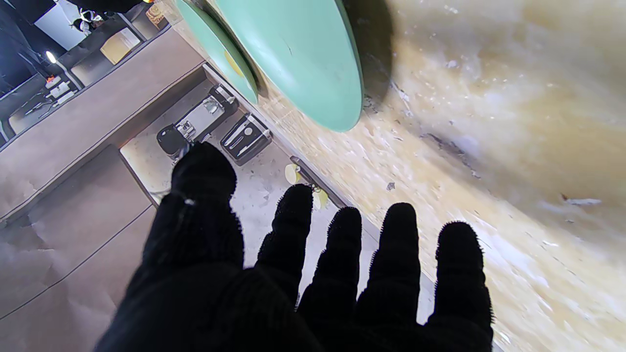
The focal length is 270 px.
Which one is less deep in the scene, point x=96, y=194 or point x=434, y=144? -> Point x=434, y=144 is the nearer one.
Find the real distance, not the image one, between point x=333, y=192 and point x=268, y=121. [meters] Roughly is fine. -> Just about 0.21 metres.
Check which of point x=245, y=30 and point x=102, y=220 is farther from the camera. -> Point x=102, y=220, by depth.
